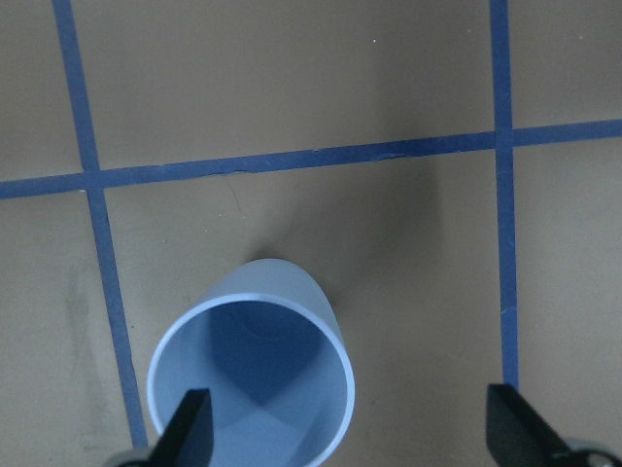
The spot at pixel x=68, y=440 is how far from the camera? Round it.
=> Approximately 29 cm
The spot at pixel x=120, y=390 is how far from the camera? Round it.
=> Approximately 28 cm
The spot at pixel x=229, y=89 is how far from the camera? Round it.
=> Approximately 25 cm
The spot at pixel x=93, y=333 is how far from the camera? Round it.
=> Approximately 27 cm
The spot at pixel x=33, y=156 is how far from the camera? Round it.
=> Approximately 25 cm
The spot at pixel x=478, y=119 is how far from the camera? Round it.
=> Approximately 25 cm
